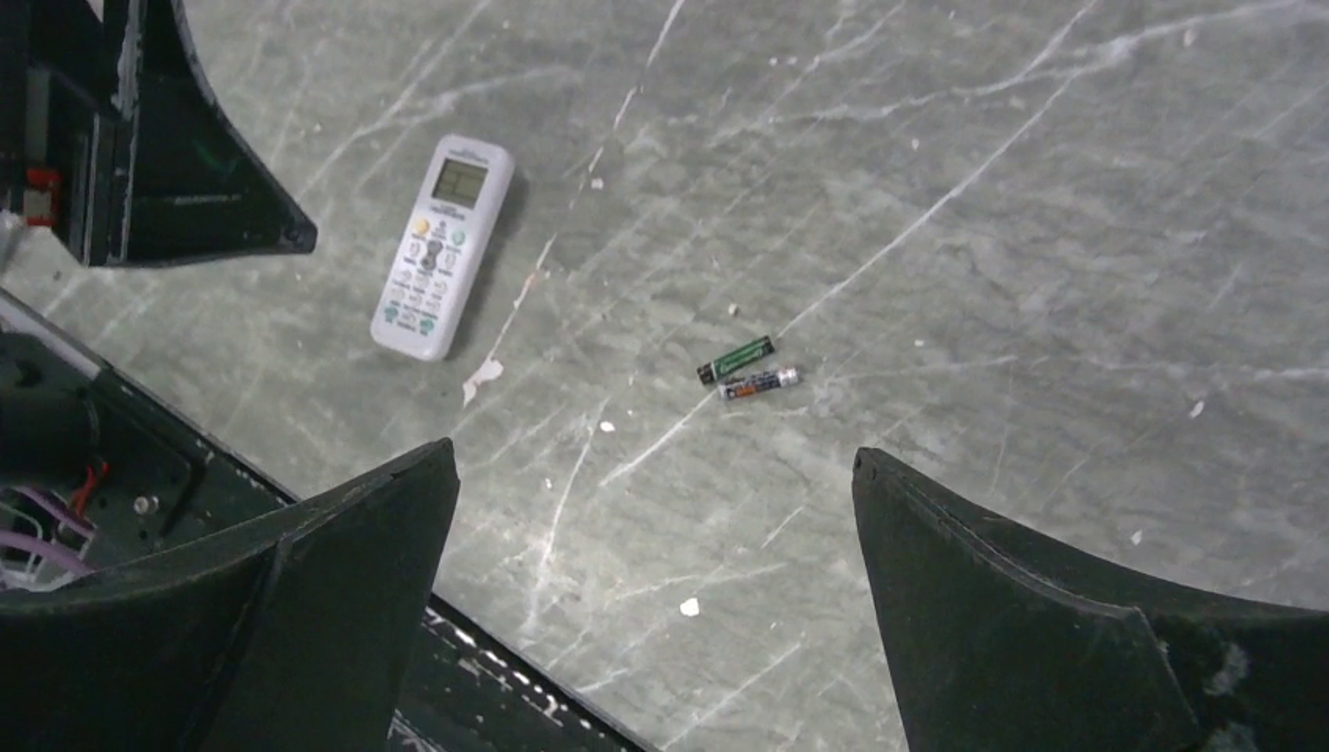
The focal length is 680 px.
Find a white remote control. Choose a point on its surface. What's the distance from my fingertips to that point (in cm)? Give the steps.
Where the fingertips would meet: at (650, 458), depth ≈ 14.9 cm
White remote control: at (463, 188), depth ≈ 39.5 cm
Forward = object depth − fingertip depth = 39.5 − 14.9 = 24.6 cm
Right of the fingertips ≈ -11.9 cm
Down from the fingertips ≈ -12.6 cm
Total distance = √(forward² + right² + down²) = √(24.6² + (-11.9)² + (-12.6)²) = 30.1 cm
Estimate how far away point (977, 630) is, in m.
0.086
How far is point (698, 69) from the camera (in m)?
0.395
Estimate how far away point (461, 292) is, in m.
0.391
